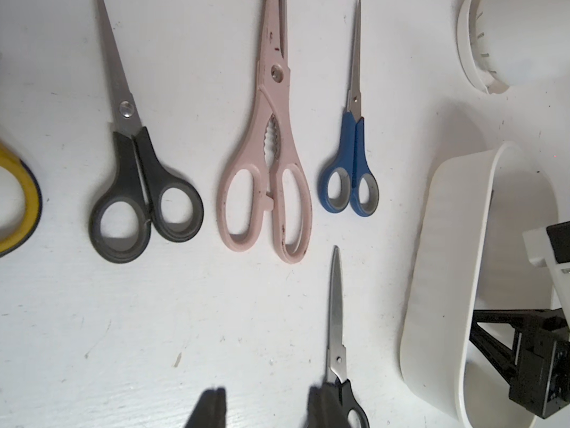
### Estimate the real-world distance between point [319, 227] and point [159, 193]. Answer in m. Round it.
0.13

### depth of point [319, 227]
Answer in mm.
282

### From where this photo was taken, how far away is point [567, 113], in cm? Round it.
61

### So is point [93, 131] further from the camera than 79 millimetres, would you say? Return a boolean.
True

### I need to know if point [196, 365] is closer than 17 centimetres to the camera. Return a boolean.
False

